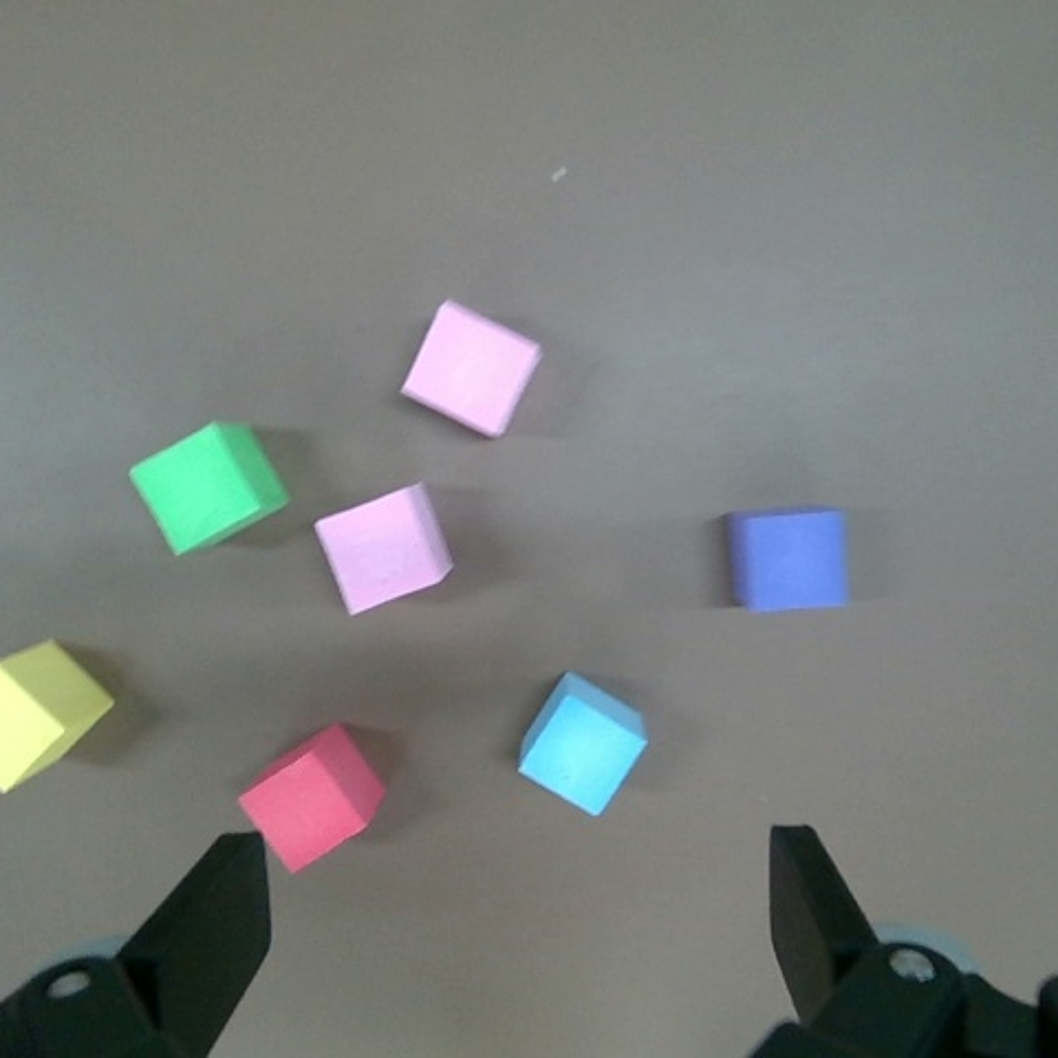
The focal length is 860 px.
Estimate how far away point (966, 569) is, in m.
0.59
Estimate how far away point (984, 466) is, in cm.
58.5
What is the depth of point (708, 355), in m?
0.58
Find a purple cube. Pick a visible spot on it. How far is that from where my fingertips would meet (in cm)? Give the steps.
Where the fingertips would meet: pixel (519, 843), depth ≈ 16.4 cm
Purple cube: pixel (787, 558), depth ≈ 53.0 cm
Forward = object depth - fingertip depth = 53.0 - 16.4 = 36.6 cm
Right of the fingertips ≈ 14.2 cm
Down from the fingertips ≈ -4.3 cm
Straight-line distance = sqrt(forward^2 + right^2 + down^2) = sqrt(36.6^2 + 14.2^2 + (-4.3)^2) = 39.5 cm
